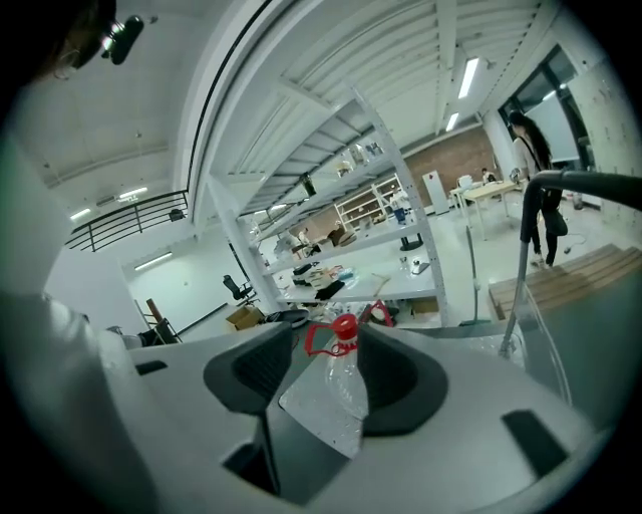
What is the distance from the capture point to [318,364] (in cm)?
81.7

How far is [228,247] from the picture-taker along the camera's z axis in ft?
17.148

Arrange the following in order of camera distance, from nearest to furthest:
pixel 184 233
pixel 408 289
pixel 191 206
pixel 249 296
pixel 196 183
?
pixel 408 289, pixel 196 183, pixel 191 206, pixel 184 233, pixel 249 296

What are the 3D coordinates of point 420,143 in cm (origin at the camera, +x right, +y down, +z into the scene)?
(312.5, -350.0, 370.9)

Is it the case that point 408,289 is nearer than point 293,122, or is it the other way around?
point 408,289

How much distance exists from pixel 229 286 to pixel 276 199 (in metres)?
3.491

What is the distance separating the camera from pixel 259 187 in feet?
4.412

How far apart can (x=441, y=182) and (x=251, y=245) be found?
227.14 inches

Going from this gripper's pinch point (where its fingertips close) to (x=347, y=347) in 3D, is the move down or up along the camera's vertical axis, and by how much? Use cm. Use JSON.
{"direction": "down", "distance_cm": 16.4}

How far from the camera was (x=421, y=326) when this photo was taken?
3.397ft

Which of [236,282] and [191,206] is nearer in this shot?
[191,206]

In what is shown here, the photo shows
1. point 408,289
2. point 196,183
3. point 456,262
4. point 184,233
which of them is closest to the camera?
point 408,289

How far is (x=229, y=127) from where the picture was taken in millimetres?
1201

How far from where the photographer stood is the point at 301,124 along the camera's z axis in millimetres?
2006

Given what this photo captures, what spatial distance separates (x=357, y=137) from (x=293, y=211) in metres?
0.923

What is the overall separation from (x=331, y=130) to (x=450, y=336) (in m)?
1.627

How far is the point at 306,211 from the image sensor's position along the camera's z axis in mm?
1513

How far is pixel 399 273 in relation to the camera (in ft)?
3.912

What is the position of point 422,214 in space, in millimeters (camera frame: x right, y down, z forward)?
(530, -203, 707)

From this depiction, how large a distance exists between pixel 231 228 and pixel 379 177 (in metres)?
1.886

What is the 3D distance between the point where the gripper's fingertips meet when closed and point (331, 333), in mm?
1409

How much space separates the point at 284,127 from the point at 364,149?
195.9 centimetres

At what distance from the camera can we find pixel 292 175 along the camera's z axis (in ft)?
4.951

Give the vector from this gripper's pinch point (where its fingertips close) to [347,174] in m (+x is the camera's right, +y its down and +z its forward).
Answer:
(0.155, -0.524, 0.739)

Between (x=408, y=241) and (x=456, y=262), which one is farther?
(x=408, y=241)

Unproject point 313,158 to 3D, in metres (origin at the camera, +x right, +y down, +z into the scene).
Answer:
(-0.091, -0.914, 1.325)

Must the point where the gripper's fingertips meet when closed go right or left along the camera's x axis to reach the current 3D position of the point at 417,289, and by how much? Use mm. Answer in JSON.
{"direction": "right", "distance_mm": 628}
